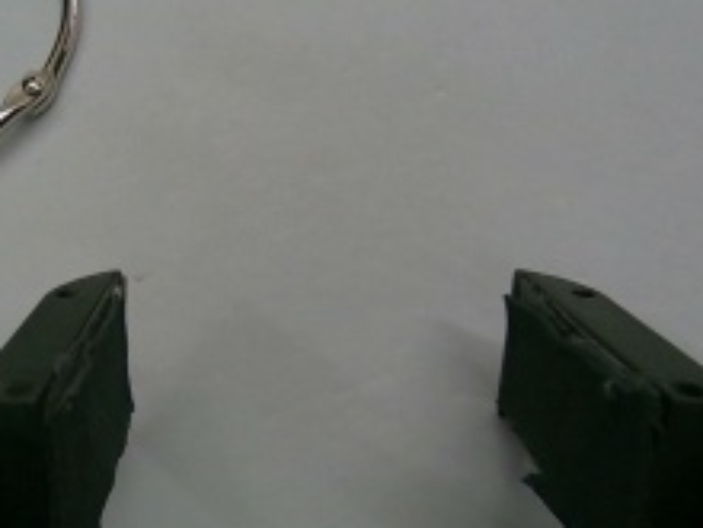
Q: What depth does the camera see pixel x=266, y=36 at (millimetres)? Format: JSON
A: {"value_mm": 146}
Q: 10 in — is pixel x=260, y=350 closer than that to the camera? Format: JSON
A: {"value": true}
